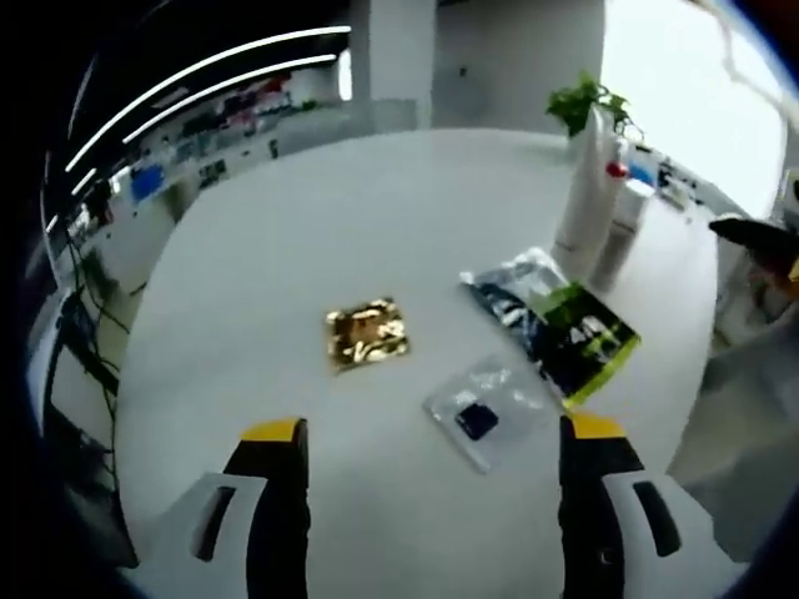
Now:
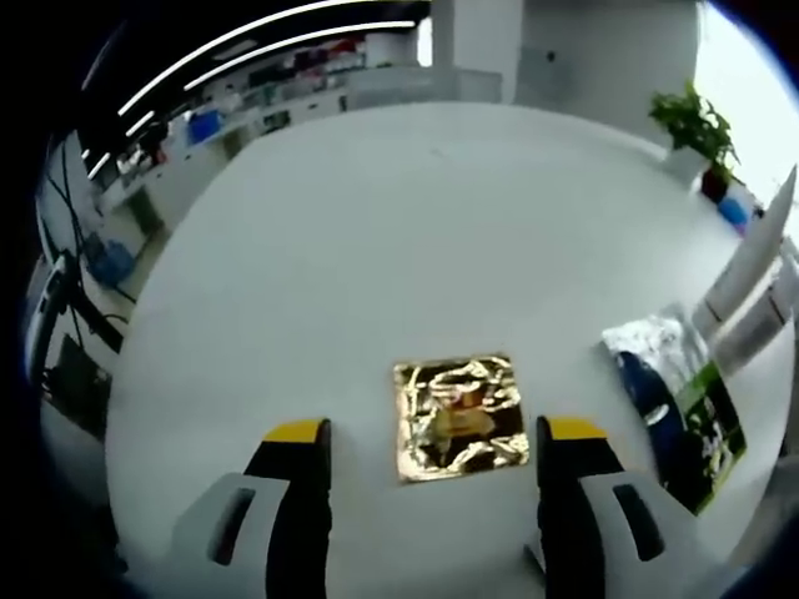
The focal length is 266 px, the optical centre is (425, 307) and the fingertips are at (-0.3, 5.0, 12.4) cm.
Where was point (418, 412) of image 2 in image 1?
[341, 334]
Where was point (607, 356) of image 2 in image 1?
[470, 288]
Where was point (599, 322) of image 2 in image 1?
[464, 271]
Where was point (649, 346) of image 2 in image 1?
[503, 278]
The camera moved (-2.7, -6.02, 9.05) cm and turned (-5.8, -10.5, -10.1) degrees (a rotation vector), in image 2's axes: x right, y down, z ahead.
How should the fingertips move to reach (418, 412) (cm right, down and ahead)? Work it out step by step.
Same point in image 1: (341, 334)
Lens distortion: small
With the camera's turn undone = (341, 334) rotated by (5.8, 10.5, 10.1) degrees = (391, 296)
Shift in y = 296 − 412 = -116 px
Pixels from centre = 296 − 307 = -11 px
Depth = (focal length × move down − pixels from centre × move ahead) ÷ shift = (266 × (-6.02) − (-11) × 9.05) ÷ (-116) = (-1601.32 − (-99.55)) ÷ (-116) = -1501.77 ÷ (-116) = 12.9 cm
Right of the camera ≈ -0.4 cm
Down from the camera ≈ 5.4 cm
Offset = (right, down, depth) − fingertips = (-0.4, 5.4, 12.9) − (-0.3, 5.0, 12.4) = (-0.1, 0.4, 0.5) cm
Between the fingers? yes
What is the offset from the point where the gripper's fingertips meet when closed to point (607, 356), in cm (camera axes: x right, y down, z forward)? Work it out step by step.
Same point in image 1: (470, 288)
Lens distortion: too large to triangulate
Estimated depth ≈ 13.8 cm
Right of the camera ≈ 11.6 cm
Down from the camera ≈ 3.1 cm
Offset = (right, down, depth) − fingertips = (11.6, 3.1, 13.8) − (-0.3, 5.0, 12.4) = (11.9, -1.9, 1.4) cm
Between the fingers? no
